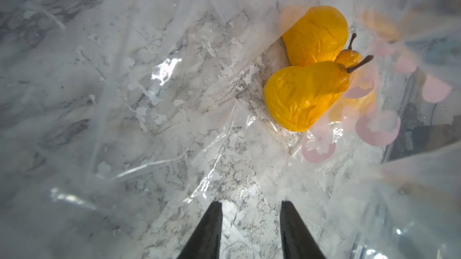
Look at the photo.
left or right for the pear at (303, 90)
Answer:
right
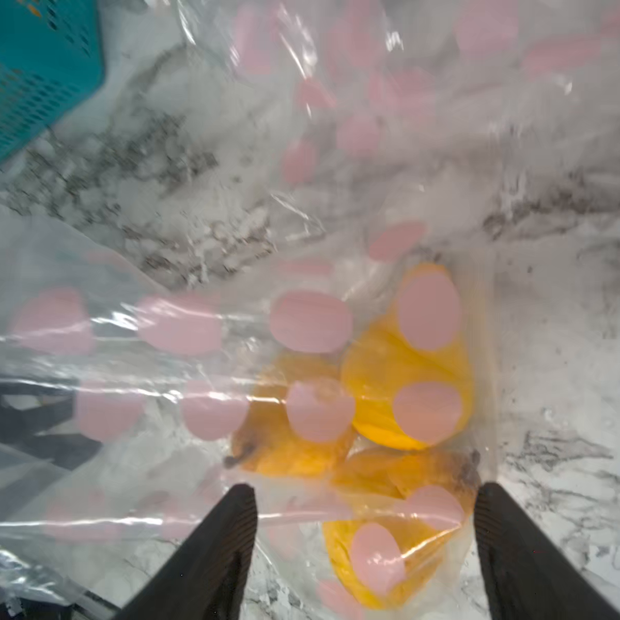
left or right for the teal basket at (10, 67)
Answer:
left
